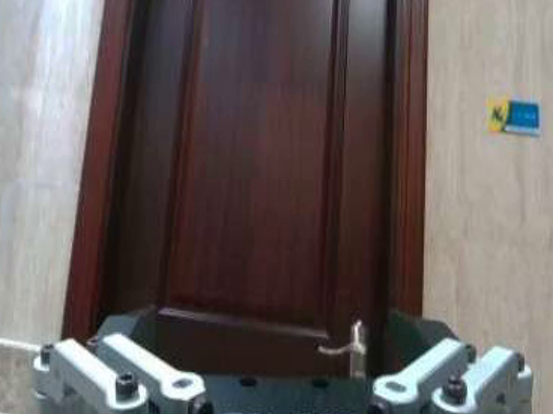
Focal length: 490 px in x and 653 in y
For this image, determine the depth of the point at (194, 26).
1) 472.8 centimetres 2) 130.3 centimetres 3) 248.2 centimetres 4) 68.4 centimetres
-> 2
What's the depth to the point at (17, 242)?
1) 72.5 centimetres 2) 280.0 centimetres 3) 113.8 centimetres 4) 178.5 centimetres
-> 3
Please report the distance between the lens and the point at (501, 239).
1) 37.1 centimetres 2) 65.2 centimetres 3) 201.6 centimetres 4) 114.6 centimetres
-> 4
